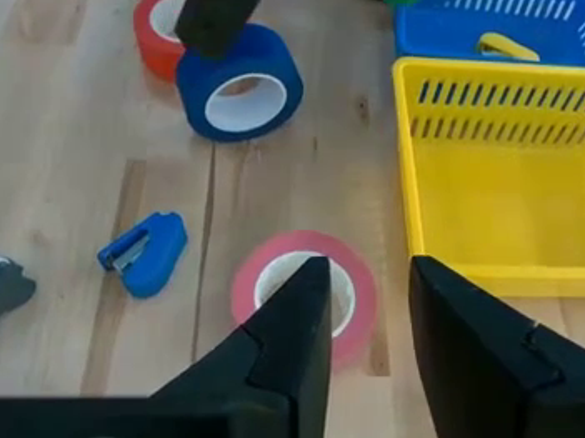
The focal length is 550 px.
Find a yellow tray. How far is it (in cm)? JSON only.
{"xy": [569, 197], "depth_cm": 30.1}
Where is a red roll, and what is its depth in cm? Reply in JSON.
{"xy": [157, 10], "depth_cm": 31.4}
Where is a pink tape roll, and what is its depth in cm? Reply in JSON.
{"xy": [284, 253], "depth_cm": 24.0}
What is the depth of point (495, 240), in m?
0.28
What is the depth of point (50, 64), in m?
0.31
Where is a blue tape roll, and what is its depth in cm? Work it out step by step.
Location: (230, 119)
Edges: (185, 110), (292, 63)
Size in the image = √((292 - 185)² + (110 - 63)²) = 117 px
Physical size ≈ 5.7 cm
Distance = focal length · physical size / size in the image = 550 · 5.7 / 117 = 26.8 cm
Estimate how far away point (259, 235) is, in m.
0.27
